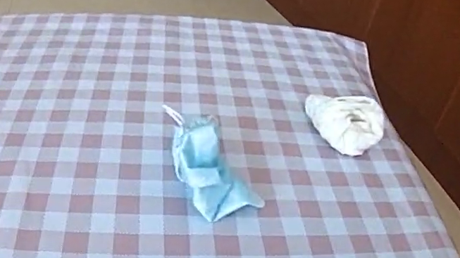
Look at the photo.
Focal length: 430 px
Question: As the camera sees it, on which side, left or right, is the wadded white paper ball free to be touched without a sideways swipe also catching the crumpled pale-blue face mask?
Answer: right

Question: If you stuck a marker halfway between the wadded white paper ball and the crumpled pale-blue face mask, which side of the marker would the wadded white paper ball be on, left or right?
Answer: right

